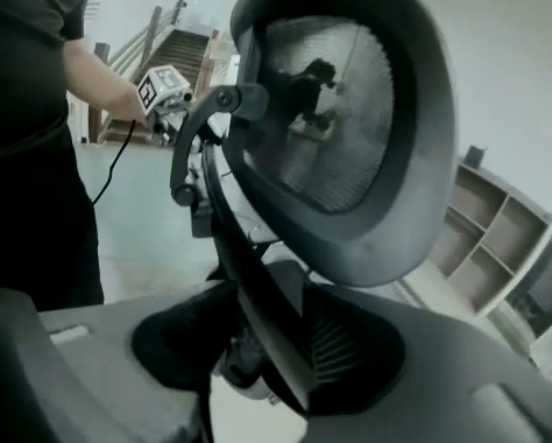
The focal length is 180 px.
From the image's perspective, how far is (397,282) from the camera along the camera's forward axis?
74.6 cm

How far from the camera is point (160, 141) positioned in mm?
313

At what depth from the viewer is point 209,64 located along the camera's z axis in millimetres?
1547

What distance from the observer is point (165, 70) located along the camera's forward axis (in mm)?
240
